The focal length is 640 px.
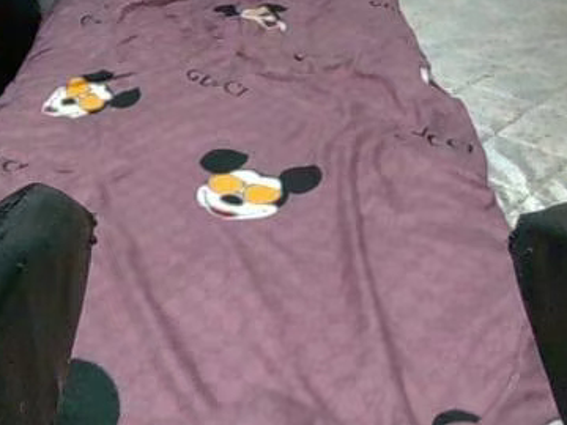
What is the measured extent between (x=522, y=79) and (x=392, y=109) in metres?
0.230

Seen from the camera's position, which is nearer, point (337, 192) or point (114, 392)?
point (114, 392)

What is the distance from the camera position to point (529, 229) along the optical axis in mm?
99

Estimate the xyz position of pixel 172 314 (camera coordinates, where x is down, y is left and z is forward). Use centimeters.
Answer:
(8.8, 9.6, 55.6)

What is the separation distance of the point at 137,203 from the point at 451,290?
33.7cm

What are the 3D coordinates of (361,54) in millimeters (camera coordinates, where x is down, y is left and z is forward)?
(-233, -114, 951)

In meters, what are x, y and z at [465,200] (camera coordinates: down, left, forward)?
(-0.012, -0.186, 0.670)

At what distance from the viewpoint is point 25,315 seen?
0.238 feet

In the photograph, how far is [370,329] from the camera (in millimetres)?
527

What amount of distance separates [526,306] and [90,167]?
70.9 cm

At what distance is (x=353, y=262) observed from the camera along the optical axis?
0.599 m

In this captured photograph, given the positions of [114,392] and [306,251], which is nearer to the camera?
[114,392]

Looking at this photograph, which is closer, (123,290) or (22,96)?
(123,290)

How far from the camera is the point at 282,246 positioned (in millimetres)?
627

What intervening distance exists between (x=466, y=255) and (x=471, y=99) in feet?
1.170

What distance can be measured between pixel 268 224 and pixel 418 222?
0.148m

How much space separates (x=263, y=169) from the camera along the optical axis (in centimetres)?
73.8

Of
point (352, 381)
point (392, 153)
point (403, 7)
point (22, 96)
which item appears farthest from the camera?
point (403, 7)

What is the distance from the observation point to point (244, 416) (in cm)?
37.3

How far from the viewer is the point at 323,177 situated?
71.5cm

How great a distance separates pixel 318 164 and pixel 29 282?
2.197ft

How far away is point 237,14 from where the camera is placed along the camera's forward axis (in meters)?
1.066

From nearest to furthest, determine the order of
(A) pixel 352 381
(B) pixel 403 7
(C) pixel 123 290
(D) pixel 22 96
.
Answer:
1. (A) pixel 352 381
2. (C) pixel 123 290
3. (D) pixel 22 96
4. (B) pixel 403 7
